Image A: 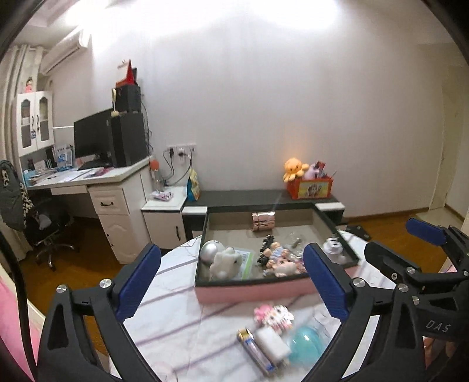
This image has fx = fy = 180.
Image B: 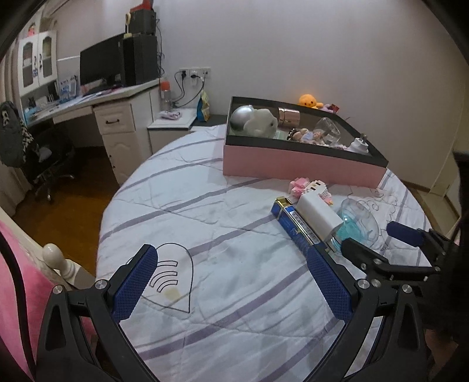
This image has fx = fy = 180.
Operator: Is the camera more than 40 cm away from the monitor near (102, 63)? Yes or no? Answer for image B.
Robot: yes
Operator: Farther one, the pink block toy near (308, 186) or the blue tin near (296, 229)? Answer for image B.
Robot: the pink block toy
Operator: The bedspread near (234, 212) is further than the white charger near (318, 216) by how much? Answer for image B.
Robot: 3.6 cm
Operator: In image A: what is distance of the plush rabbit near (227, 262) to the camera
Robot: 24.0 cm
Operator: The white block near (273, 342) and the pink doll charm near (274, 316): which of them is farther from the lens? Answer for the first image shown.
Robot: the pink doll charm
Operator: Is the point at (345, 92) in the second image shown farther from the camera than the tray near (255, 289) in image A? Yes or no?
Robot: yes
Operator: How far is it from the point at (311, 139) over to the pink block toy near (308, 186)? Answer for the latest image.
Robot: 11.2 cm
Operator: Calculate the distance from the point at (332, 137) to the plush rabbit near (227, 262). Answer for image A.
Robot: 142.1 cm
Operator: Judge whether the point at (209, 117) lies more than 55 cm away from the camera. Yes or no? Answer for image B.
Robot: yes
